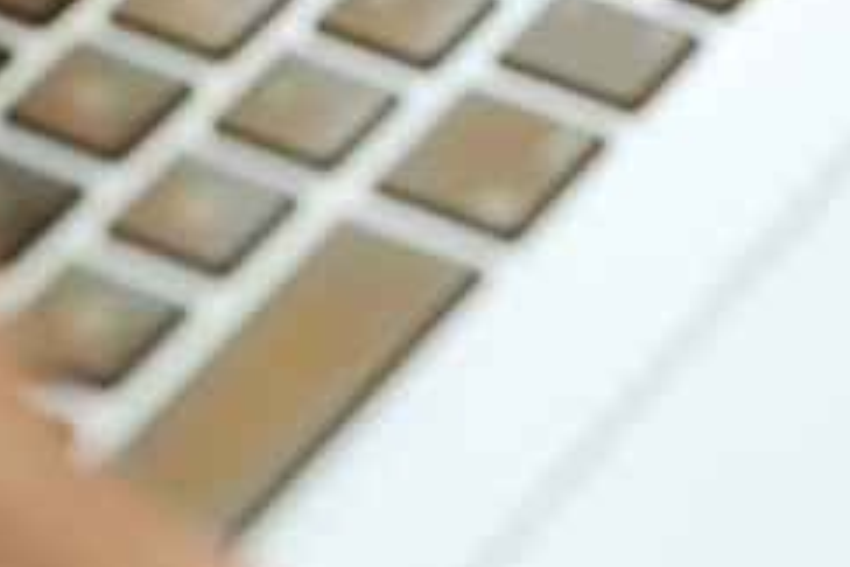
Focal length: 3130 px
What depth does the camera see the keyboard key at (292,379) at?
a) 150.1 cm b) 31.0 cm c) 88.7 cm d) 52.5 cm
b
